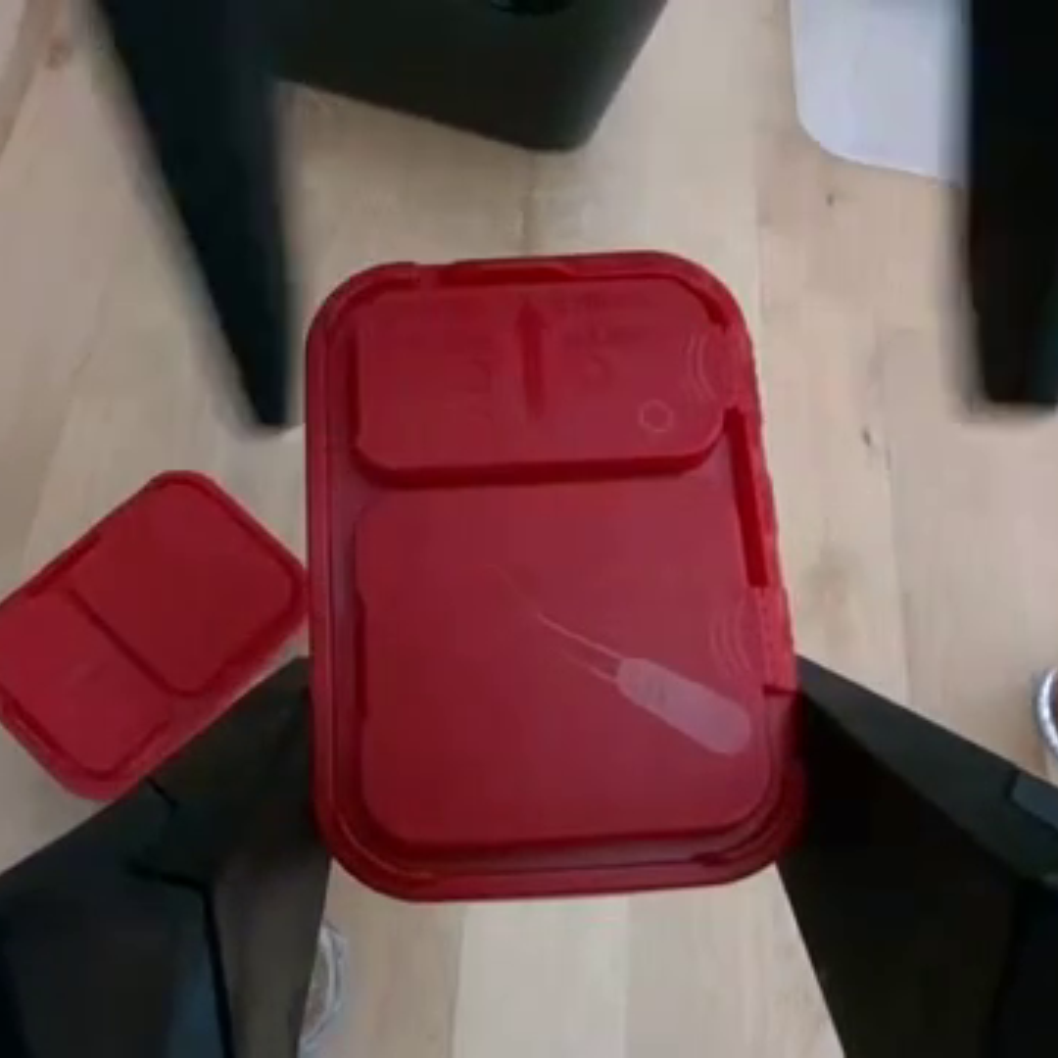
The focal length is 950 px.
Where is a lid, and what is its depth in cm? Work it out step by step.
Position in the image: (336, 794)
Opposite edges: (539, 259), (560, 893)
Apparent size = √((560 − 539)² + (893 − 259)²) = 634 px
Physical size ≈ 6.3 cm
Depth = focal length × physical size ÷ apparent size = 950 × 6.3 ÷ 634 = 9.4 cm
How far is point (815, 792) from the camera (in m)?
0.09
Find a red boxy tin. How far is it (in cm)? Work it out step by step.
Position in the image: (551, 574)
Opposite edges: (536, 256), (563, 896)
Apparent size = √((563 − 536)² + (896 − 256)²) = 641 px
Physical size ≈ 6.3 cm
Depth = focal length × physical size ÷ apparent size = 950 × 6.3 ÷ 641 = 9.3 cm
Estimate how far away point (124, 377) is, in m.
0.30
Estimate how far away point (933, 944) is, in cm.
7.0
